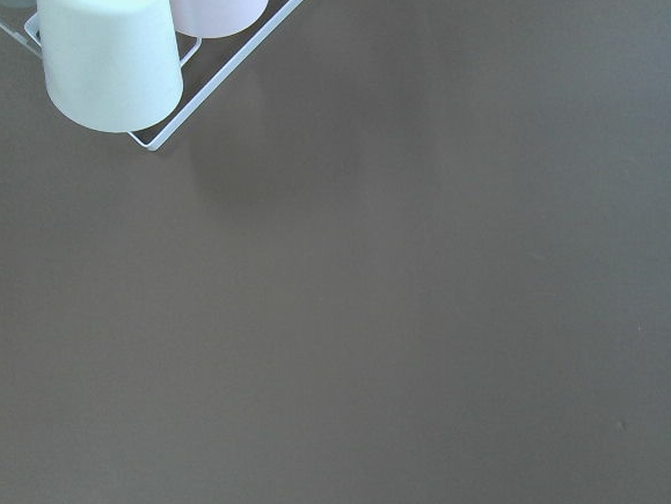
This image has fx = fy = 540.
| the spot at [615, 453] distance from viewpoint | 39 centimeters. |
| depth of the spot at [626, 225] | 40 centimeters. |
| the spot at [260, 299] distance from viewpoint | 40 centimeters. |
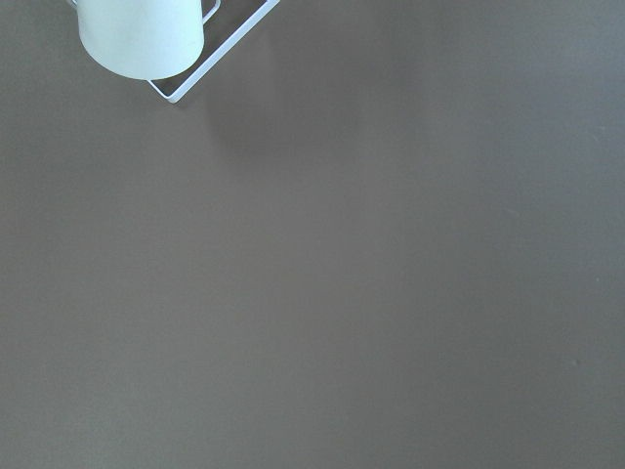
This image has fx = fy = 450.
| the spot at [154, 159] distance from viewpoint | 38 centimeters. |
| depth of the spot at [147, 268] | 38 centimeters. |
| the spot at [574, 89] distance from viewpoint | 38 centimeters. |
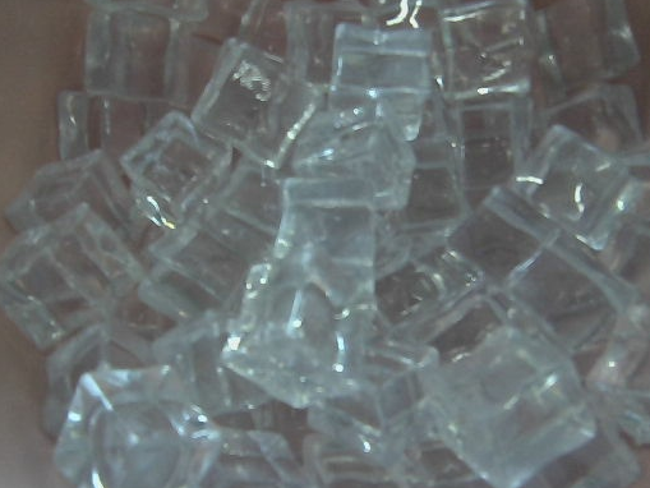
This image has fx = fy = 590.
| the spot at [12, 368] distance from viewpoint | 15 centimeters. |
| depth of the spot at [38, 138] | 17 centimeters. |
| the spot at [69, 97] distance from viewpoint | 17 centimeters. |
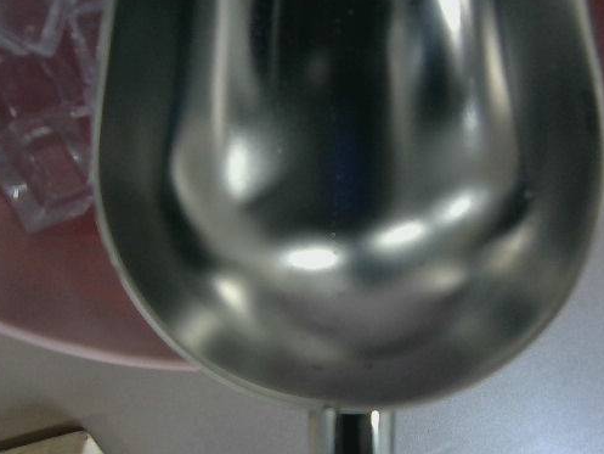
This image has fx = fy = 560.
| the spot at [512, 369] distance from viewpoint | 29 centimeters. |
| depth of the spot at [436, 405] | 30 centimeters. |
| the spot at [299, 325] distance from viewpoint | 12 centimeters. |
